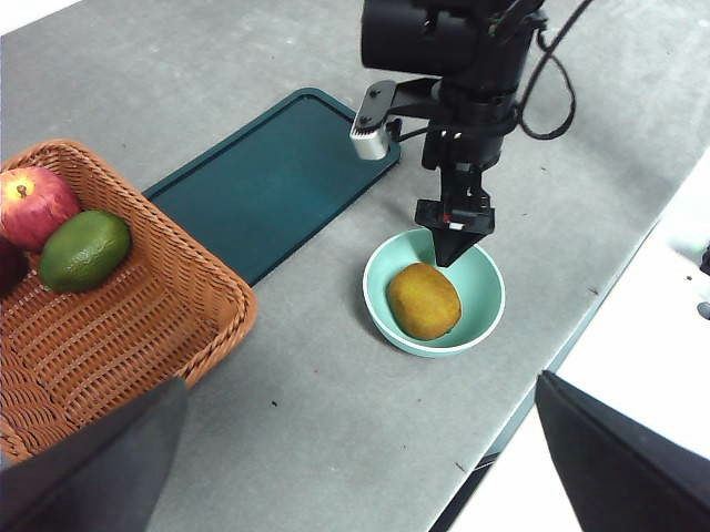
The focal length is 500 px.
Operator: A person stands in front of the camera, facing it. Which of their hands, left or right, is nearer to the mint-green bowl at [474, 274]?
Robot: left
Operator: Would turning the camera to the left make the mint-green bowl at [474, 274] drift toward the edge of the frame?
Robot: yes
